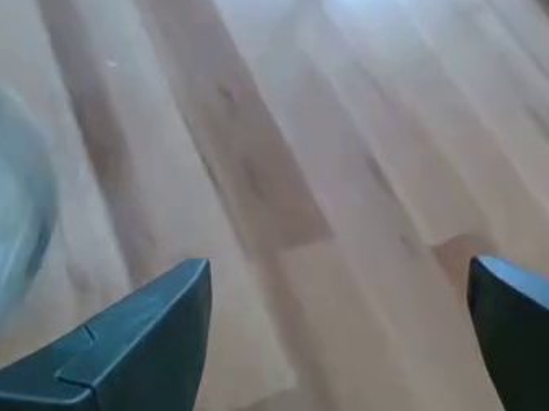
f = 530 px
Operator: Which of the spot at (354, 48) and the spot at (176, 351) is at the greater distance from the camera?
Robot: The spot at (354, 48).
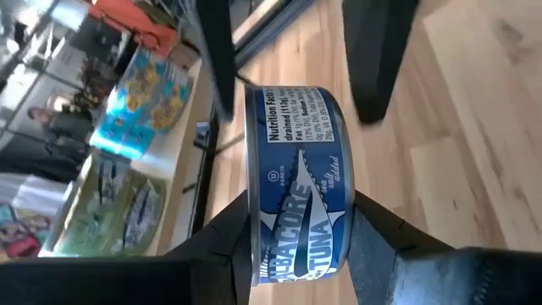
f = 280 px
Operator: Which of the spot at (287, 64) and the spot at (72, 47) is at the greater distance from the camera?
Robot: The spot at (72, 47).
